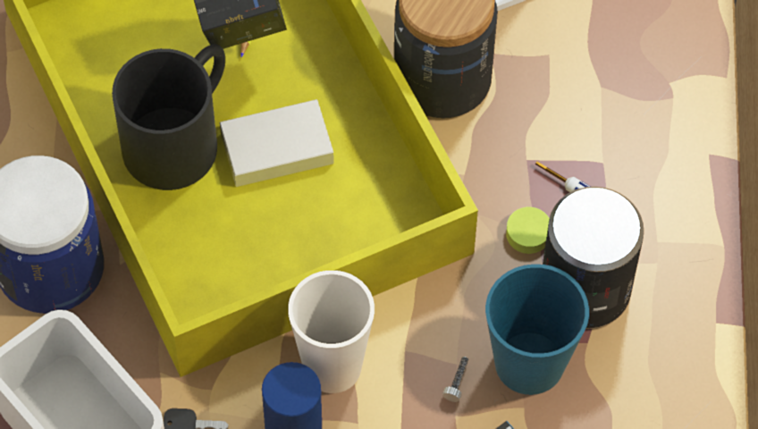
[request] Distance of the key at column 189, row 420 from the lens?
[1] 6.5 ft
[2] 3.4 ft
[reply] 1
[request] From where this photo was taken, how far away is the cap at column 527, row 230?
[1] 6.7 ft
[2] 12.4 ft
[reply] 1
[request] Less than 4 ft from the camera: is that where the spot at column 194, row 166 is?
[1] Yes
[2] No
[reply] 2
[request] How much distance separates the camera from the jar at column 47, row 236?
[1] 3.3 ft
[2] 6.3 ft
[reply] 2
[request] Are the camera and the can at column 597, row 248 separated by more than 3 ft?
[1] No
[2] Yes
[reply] 2
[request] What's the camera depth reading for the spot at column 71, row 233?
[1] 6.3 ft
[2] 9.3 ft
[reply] 1
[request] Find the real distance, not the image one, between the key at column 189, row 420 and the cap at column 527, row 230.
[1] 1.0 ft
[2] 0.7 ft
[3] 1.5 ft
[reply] 1
